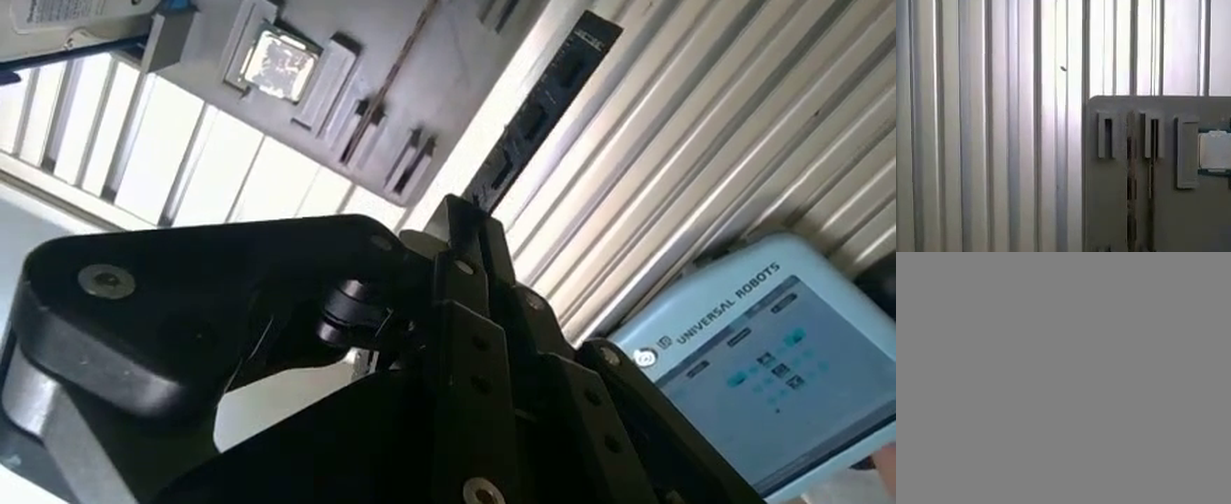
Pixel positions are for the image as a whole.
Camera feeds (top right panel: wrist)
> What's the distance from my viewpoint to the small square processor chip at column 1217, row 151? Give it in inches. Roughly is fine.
13 inches.
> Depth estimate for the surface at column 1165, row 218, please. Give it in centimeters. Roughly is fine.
34 centimeters.
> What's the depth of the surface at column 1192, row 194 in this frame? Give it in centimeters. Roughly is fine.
34 centimeters.
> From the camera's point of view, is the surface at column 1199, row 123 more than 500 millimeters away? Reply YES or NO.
NO.
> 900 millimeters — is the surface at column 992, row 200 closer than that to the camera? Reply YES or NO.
YES.
